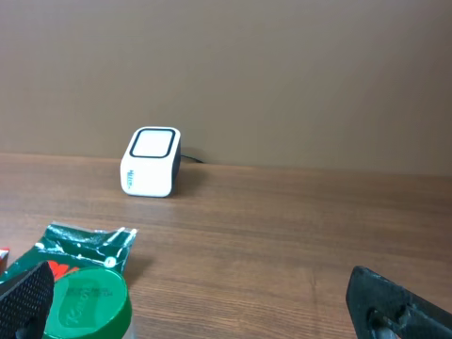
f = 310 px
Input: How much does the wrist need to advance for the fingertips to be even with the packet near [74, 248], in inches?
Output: 9.1 in
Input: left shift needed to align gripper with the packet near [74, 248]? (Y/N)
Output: Y
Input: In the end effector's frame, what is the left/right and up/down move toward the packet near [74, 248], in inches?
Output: 6.2 in to the left, 6.9 in down
